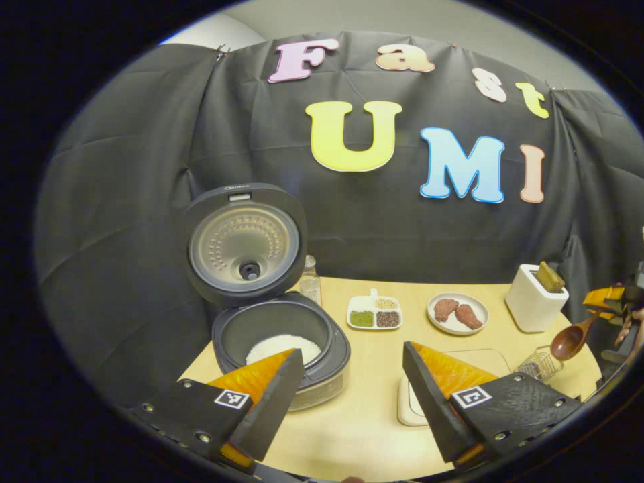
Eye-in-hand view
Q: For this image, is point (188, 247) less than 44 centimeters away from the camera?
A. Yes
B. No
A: A
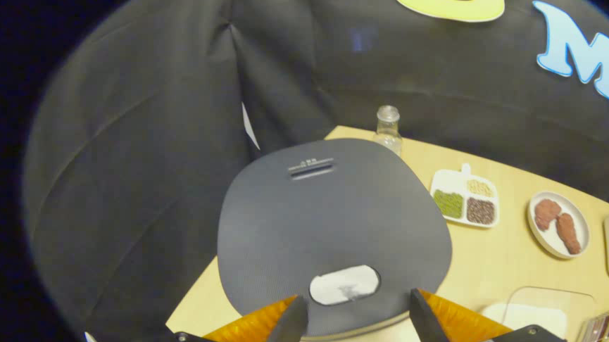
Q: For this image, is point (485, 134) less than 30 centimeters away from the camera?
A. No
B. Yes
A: A
